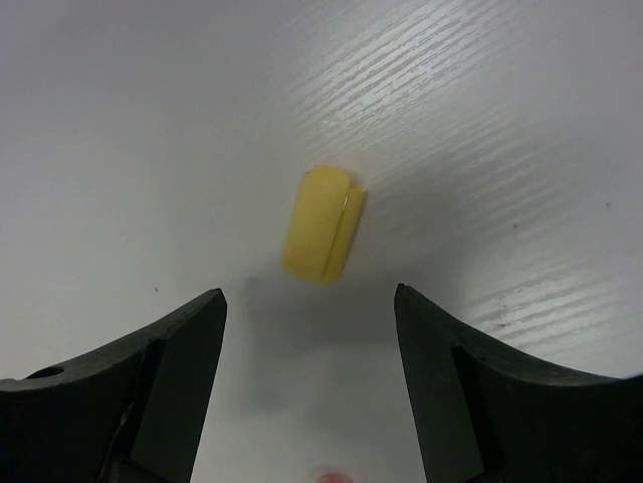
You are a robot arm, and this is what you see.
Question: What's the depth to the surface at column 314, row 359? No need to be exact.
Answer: 173 mm

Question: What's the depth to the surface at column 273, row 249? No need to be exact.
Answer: 165 mm

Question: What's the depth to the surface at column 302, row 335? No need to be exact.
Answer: 171 mm

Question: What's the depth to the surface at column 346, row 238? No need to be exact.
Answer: 152 mm

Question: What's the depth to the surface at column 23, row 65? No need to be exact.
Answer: 167 mm

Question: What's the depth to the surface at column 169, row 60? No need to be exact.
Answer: 154 mm

